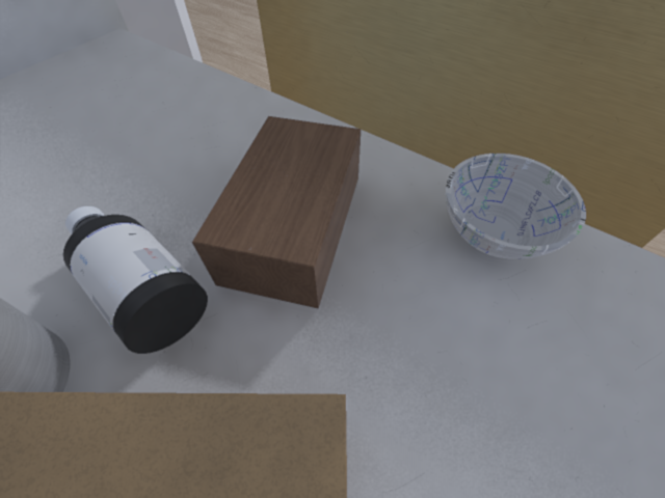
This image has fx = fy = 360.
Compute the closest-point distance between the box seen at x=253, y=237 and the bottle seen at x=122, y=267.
around 1.3 cm
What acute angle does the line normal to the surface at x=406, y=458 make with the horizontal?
around 90°
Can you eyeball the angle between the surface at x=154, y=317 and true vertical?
around 0°
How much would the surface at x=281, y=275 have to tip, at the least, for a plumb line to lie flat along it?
around 0°
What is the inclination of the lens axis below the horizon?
around 54°
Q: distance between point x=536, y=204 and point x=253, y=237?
around 25.9 cm
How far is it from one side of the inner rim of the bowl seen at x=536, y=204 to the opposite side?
around 10.4 cm
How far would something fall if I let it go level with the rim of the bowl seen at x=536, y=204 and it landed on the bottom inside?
around 4.9 cm
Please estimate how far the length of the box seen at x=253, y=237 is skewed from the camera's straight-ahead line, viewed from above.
around 16°
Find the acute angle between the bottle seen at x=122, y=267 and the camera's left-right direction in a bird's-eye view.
around 43°
